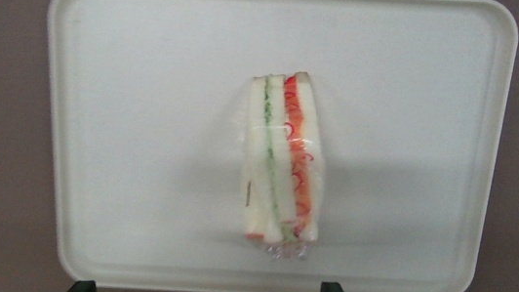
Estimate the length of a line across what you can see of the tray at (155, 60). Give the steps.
True size ≈ 38.4 cm
Edge pixels: (53, 129), (495, 153)
Apparent size = √((495 − 53)² + (153 − 129)²) = 443 px
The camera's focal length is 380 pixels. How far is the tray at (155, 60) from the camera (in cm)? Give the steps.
Depth = focal length × true size ÷ apparent size = 380 × 38.4 ÷ 443 = 32.9 cm
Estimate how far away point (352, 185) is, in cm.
33.2
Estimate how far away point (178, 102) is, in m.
0.322
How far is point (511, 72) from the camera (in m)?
0.308
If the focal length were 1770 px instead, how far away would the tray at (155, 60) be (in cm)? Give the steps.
Depth = focal length × true size ÷ apparent size = 1770 × 38.4 ÷ 443 = 153.4 cm
